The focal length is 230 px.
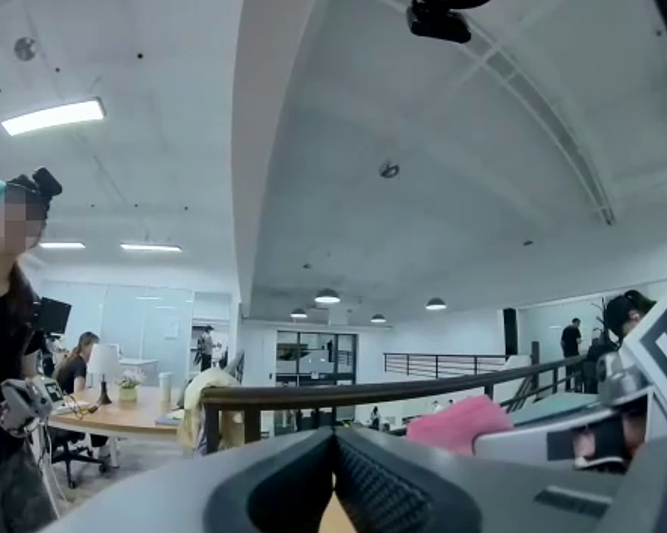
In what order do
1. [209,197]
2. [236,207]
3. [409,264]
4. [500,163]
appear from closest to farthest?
1. [236,207]
2. [500,163]
3. [209,197]
4. [409,264]

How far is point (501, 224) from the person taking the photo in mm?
3637

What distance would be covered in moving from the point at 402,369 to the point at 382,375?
705mm

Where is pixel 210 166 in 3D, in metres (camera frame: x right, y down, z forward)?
(-1.716, -1.479, 2.987)

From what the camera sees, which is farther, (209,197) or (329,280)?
(329,280)

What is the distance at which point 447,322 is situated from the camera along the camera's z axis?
5.564 m

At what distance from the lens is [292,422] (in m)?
5.676

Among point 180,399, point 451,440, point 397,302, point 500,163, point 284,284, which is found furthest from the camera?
point 397,302

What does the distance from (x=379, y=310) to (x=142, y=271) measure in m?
6.435

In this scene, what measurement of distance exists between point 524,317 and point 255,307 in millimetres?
6864

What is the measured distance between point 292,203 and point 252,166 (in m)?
2.254

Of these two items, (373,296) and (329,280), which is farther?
(373,296)

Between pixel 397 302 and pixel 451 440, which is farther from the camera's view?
pixel 397 302

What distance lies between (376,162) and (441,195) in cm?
115.0

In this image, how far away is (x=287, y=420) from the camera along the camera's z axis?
5.619 m

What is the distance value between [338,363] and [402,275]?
3.160m

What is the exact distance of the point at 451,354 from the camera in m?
5.130

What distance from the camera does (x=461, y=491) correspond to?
41 millimetres

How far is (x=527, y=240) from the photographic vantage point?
12.589 ft

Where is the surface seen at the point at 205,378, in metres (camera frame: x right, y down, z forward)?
(-0.474, 0.395, 0.697)

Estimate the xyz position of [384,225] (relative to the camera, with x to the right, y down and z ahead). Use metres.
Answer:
(0.872, -0.721, 3.971)

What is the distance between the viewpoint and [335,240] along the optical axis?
4.416 metres

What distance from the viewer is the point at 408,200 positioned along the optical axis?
339.5 centimetres
